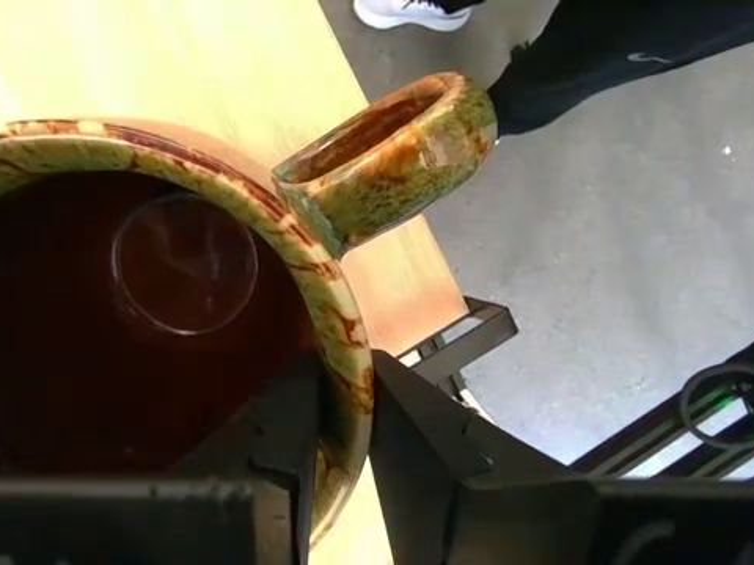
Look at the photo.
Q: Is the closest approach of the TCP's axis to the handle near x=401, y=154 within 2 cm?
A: No.
